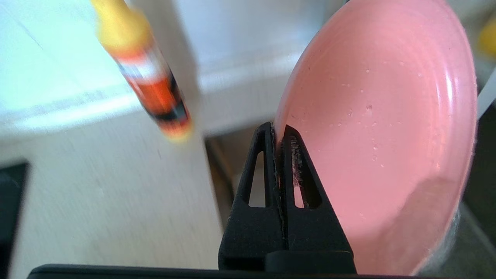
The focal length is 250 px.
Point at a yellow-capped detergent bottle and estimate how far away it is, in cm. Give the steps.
Pixel: (145, 73)
Opposite edges: (124, 77), (161, 53)
Apparent size = sqrt((161 - 124)^2 + (77 - 53)^2) = 44 px
True size ≈ 5.5 cm
Depth = focal length * true size / apparent size = 250 * 5.5 / 44 = 31.2 cm
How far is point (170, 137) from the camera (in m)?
0.441
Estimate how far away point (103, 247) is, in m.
0.355
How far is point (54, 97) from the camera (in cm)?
45.5
